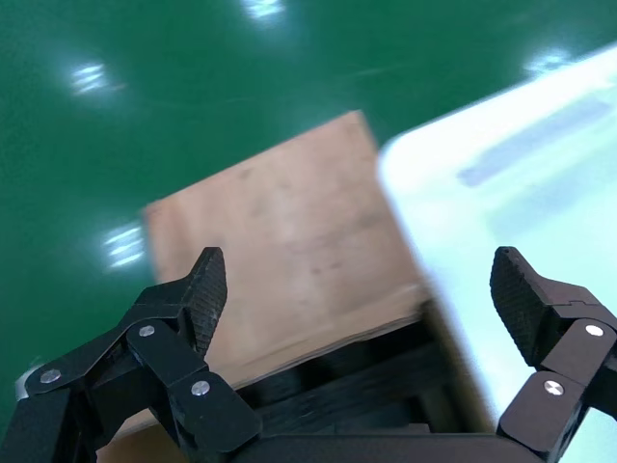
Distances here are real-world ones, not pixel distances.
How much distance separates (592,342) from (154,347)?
0.344 feet

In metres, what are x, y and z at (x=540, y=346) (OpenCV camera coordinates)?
(0.068, 0.034, 0.120)

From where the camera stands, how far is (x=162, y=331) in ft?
0.351

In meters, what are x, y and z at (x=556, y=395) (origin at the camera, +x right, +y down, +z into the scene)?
(0.049, 0.033, 0.081)

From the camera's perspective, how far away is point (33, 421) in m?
0.084

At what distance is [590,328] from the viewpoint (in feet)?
0.334

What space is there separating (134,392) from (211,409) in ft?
0.105

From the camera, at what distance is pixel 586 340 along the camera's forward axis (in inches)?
3.85

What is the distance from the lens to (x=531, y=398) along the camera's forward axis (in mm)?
81

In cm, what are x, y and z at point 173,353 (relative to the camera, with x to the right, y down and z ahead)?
(-3.2, 2.9, 9.9)

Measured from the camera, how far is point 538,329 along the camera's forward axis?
0.118 meters

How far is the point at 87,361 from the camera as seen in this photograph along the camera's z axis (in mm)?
100

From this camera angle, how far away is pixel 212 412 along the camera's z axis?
82 mm

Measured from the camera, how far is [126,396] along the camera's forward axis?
0.103m
